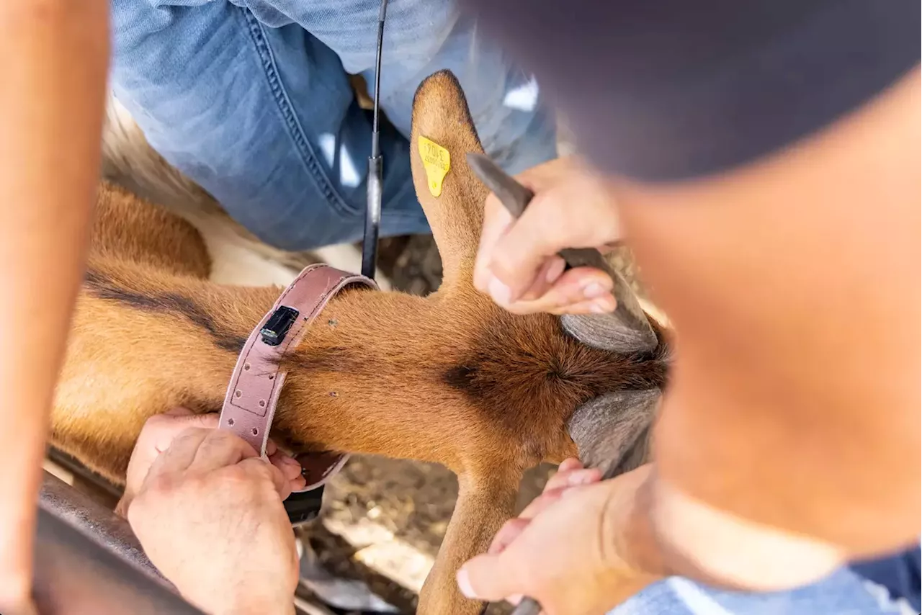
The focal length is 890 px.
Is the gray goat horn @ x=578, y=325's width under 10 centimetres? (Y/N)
Y
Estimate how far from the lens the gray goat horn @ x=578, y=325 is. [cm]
64.1 centimetres
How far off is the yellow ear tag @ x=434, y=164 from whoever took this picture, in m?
0.696 metres
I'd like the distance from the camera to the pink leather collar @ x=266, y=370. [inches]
25.9 inches
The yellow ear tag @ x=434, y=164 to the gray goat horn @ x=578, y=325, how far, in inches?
6.8 inches
